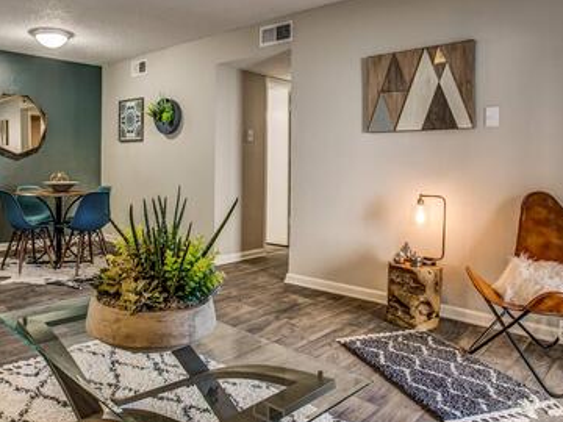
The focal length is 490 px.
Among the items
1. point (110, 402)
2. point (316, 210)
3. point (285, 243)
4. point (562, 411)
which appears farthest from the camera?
point (285, 243)

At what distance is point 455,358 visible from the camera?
2.83 meters

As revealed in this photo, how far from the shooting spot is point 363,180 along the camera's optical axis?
3.97 metres

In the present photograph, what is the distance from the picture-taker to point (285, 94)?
6.27 meters

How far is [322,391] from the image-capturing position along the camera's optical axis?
4.82ft

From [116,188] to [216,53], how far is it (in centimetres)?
243

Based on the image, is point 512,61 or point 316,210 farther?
point 316,210

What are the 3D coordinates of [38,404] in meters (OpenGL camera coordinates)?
(-1.05, -0.83, -2.08)

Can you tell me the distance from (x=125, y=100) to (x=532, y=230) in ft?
15.8

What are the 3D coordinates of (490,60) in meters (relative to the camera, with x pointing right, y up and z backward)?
(1.37, 1.01, -3.31)

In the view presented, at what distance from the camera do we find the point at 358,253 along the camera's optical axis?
405 centimetres

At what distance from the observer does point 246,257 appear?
5.55 meters

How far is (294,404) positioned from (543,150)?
2543mm

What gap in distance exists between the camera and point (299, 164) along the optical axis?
4.33 metres

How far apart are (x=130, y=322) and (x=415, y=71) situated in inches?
113

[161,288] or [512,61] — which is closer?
[161,288]

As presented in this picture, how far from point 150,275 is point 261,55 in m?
3.56

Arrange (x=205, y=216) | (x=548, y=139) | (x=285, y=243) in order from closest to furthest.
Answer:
1. (x=548, y=139)
2. (x=205, y=216)
3. (x=285, y=243)

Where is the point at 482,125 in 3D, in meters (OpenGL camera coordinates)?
(1.34, 0.58, -3.38)

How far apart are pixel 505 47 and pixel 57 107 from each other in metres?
5.10

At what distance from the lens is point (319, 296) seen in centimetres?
408

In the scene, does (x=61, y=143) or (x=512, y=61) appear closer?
(x=512, y=61)

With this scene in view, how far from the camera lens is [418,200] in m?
3.57
